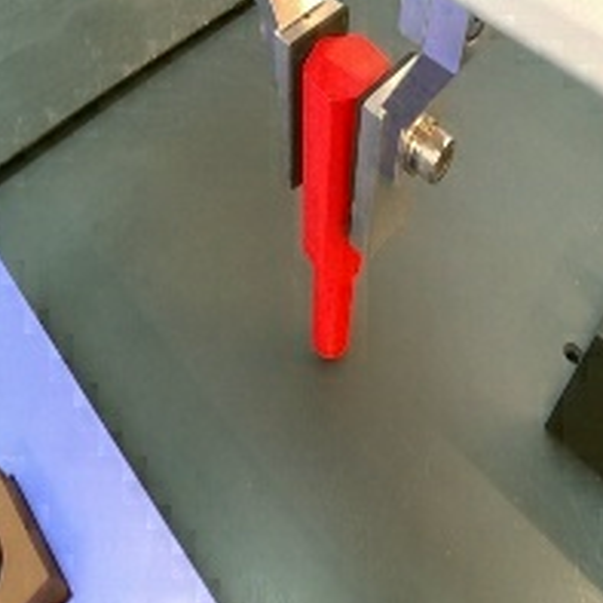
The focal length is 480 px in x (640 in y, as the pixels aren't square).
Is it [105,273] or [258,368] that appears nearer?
[258,368]

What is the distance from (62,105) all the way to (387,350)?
0.708ft

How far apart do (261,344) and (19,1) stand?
0.678ft

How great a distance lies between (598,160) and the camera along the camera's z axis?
0.250 metres

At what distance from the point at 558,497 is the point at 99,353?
0.189 meters

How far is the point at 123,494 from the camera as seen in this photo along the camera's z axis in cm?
12.6

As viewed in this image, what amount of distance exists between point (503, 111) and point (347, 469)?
18.8 cm

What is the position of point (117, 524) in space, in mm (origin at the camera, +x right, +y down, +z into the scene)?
(-46, 42, 122)

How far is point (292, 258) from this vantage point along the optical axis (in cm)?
23.1

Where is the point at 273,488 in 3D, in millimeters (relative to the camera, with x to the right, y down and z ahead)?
(-10, 52, 179)

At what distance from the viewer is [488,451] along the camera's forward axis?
0.593 feet

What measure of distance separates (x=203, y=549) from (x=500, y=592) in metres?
0.102

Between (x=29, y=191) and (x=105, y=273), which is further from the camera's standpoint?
(x=29, y=191)

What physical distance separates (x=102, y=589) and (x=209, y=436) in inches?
3.02

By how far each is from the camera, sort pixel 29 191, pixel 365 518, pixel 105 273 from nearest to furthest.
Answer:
pixel 365 518, pixel 105 273, pixel 29 191

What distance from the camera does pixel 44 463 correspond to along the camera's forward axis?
0.131m

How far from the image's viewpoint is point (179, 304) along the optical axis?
22.1cm

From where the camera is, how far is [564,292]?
0.212 metres

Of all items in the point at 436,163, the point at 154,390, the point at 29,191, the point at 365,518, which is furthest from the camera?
the point at 29,191

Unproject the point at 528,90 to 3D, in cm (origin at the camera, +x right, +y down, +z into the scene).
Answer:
(13.5, -9.5, 28.1)

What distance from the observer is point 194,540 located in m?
0.172

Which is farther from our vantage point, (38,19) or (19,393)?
(38,19)

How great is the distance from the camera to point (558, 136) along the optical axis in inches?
10.25
